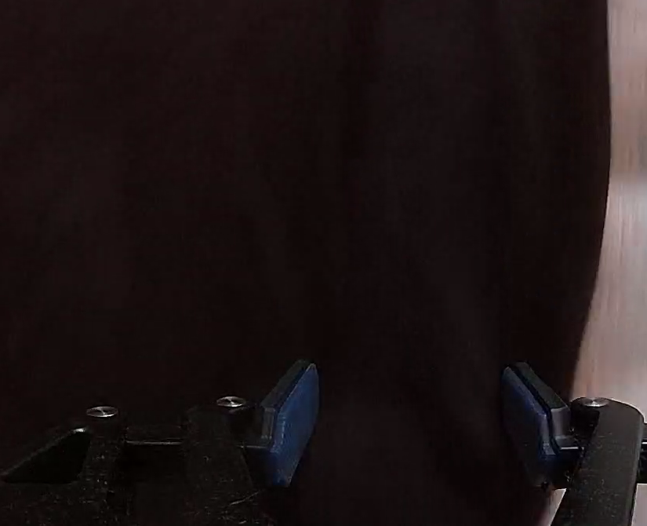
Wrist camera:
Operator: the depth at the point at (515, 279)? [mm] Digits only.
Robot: 127
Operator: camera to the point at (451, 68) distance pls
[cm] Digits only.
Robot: 14.0
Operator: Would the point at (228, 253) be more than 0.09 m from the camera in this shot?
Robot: yes
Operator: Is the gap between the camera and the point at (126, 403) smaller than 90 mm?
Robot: no
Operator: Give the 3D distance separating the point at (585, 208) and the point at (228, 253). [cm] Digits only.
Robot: 8.7
